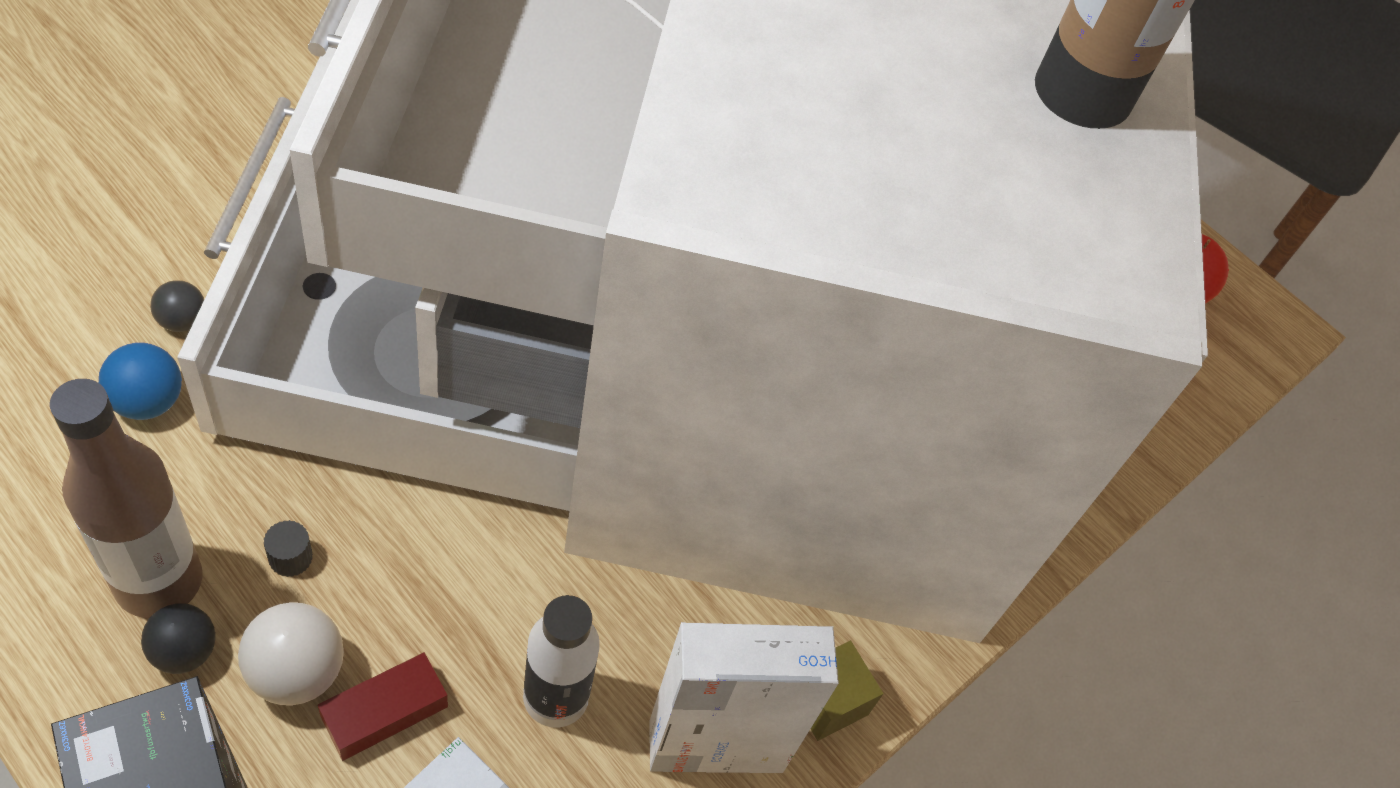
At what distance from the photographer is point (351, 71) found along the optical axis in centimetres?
76.3

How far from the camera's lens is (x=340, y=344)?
1035 millimetres

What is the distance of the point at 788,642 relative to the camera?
80.4 cm

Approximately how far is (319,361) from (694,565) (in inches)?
12.91

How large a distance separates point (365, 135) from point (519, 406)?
0.673ft

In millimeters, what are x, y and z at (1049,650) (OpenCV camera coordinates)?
(475, 348, 1851)

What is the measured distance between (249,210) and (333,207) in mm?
262

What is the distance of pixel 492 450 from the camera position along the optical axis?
952 millimetres

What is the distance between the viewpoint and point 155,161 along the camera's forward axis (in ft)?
3.763

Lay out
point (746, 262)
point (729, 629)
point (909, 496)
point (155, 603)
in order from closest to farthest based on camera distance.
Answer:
1. point (746, 262)
2. point (729, 629)
3. point (909, 496)
4. point (155, 603)

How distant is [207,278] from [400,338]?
0.172 metres

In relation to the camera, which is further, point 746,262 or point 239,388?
point 239,388

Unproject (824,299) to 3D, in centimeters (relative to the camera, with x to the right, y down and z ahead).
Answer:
(6.5, -4.9, 71.2)

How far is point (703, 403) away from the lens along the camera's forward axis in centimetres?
81.1

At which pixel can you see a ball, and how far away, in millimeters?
(176, 305), 1030 millimeters

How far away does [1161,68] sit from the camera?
0.829 m

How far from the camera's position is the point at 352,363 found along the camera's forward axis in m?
1.030

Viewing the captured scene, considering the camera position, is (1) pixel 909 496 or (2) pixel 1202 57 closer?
(1) pixel 909 496
